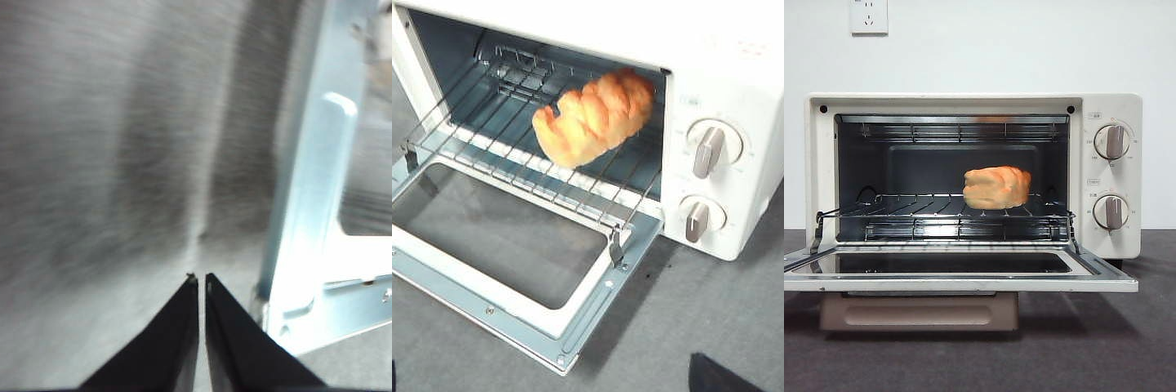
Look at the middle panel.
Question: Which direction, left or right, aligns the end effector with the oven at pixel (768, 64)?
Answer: right

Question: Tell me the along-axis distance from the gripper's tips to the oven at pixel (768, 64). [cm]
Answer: 18.9

